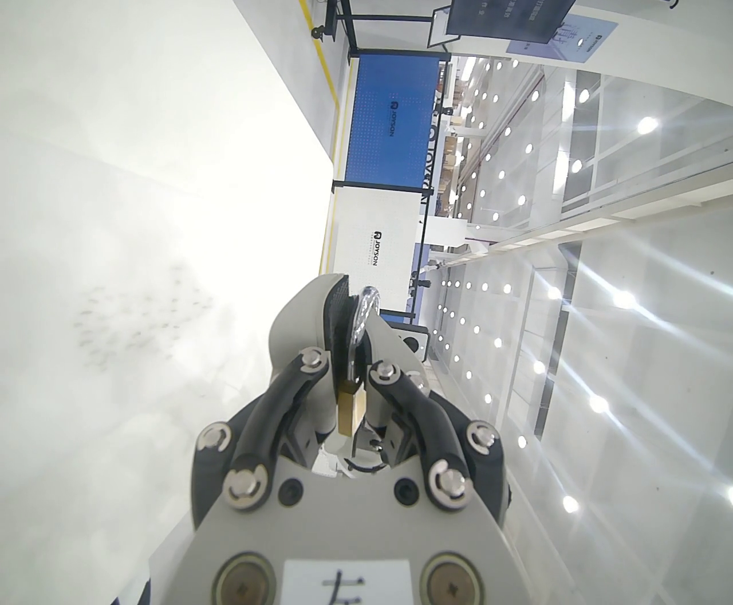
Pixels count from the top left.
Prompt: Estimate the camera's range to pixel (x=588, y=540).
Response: 6.008 meters

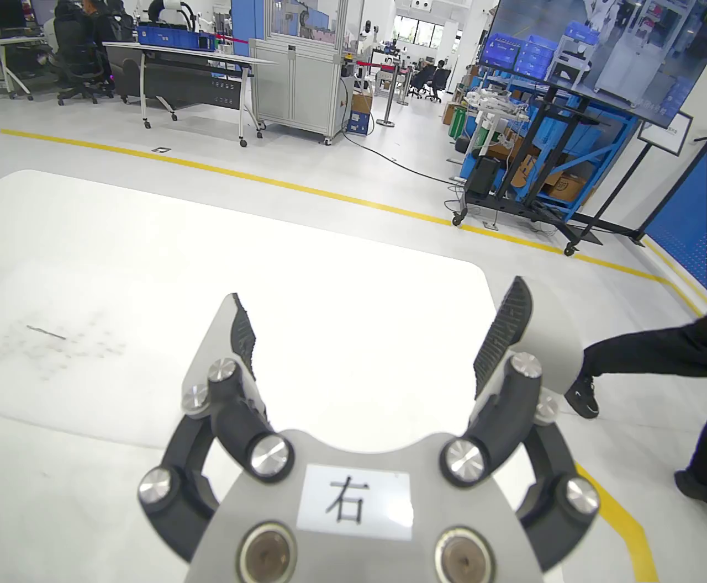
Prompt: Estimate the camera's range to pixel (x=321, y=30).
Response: 2.390 meters

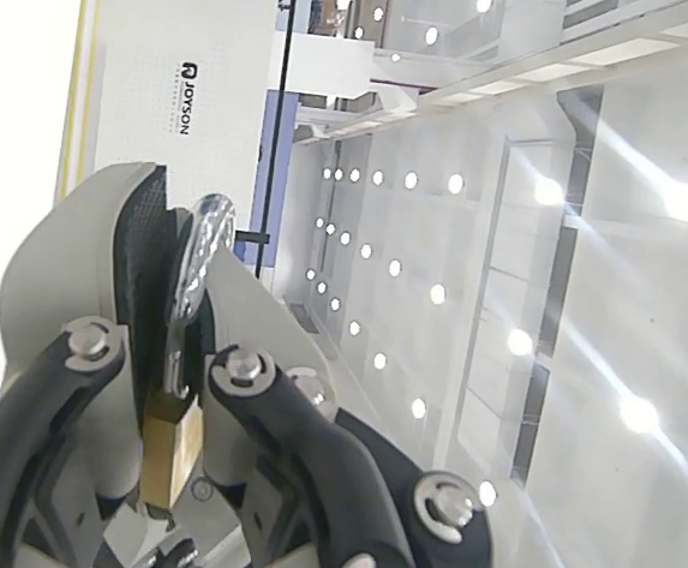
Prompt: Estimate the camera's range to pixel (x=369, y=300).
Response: 12.534 meters

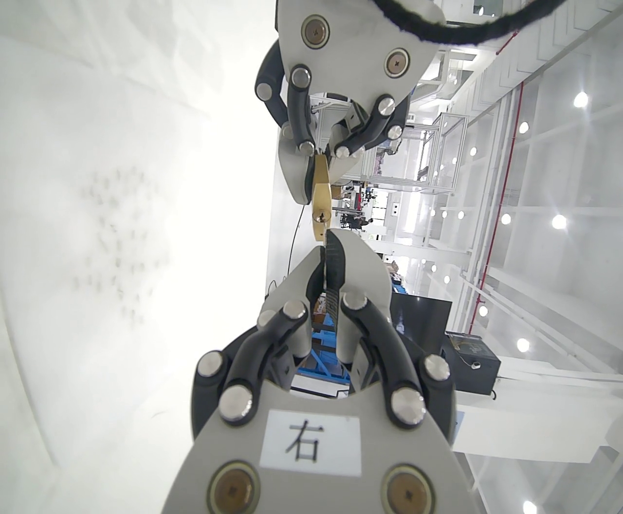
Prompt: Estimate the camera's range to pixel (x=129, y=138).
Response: 0.179 meters

